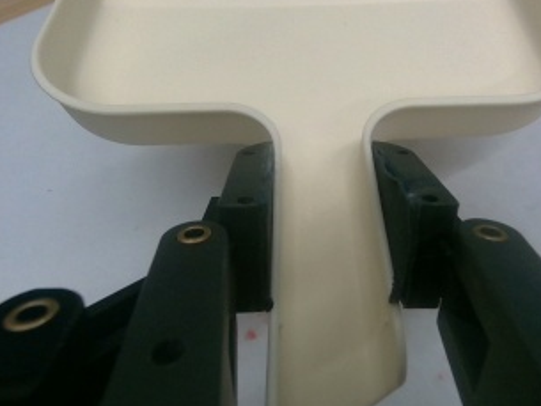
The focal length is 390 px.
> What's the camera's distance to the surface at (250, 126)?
10.7cm
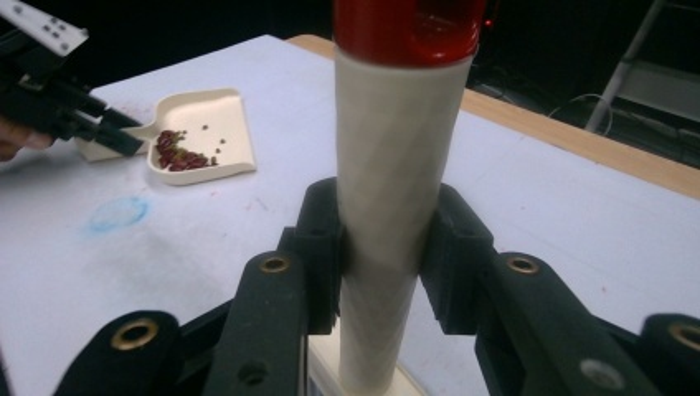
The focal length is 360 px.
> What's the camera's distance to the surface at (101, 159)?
39.4cm
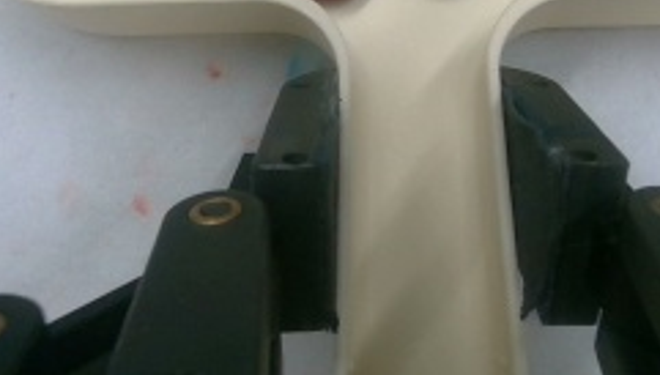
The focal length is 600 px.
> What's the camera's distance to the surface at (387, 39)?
10.6cm
